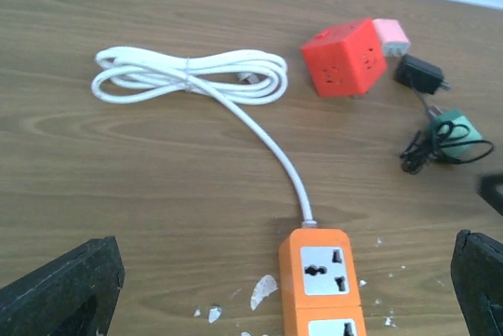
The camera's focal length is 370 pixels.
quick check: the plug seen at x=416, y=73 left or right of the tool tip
right
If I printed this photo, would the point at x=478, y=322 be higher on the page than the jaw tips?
no
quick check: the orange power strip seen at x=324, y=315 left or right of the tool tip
right
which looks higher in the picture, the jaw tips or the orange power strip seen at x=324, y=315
the jaw tips
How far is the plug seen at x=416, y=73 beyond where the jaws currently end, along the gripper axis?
34.2 centimetres
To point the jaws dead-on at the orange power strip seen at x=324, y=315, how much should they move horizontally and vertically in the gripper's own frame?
2.6 centimetres to the right and 14.7 centimetres down
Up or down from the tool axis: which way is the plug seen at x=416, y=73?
down
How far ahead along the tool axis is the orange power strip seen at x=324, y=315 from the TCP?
9.5 centimetres
